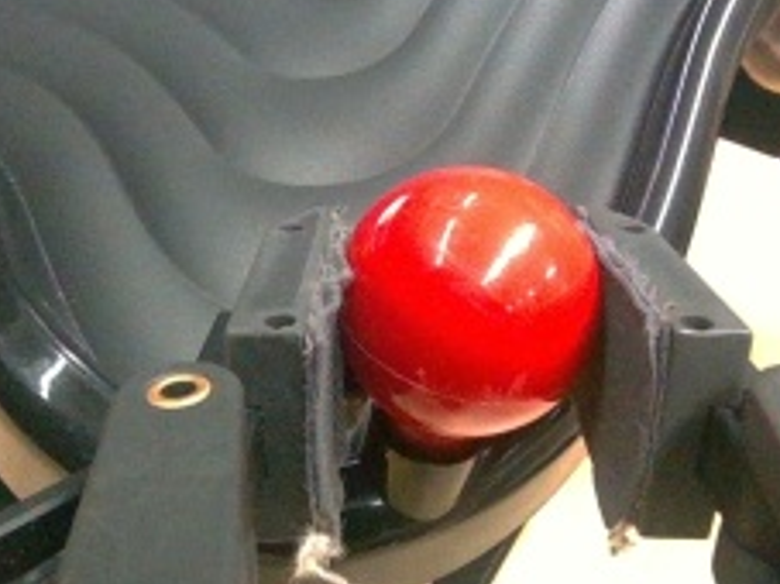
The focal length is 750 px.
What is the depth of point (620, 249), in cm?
9.3
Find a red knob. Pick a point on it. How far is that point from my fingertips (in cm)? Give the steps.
Where the fingertips would meet: at (453, 290), depth: about 11.2 cm
Red knob: at (472, 304), depth: about 8.3 cm
Ahead = object depth - fingertip depth = 8.3 - 11.2 = -2.9 cm
Right of the fingertips: about -0.1 cm
Down from the fingertips: about 0.0 cm
Total distance = sqrt(ahead^2 + right^2 + down^2) = sqrt((-2.9)^2 + (-0.1)^2 + 0.0^2) = 2.9 cm
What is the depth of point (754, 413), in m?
0.069
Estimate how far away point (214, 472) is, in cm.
6.1
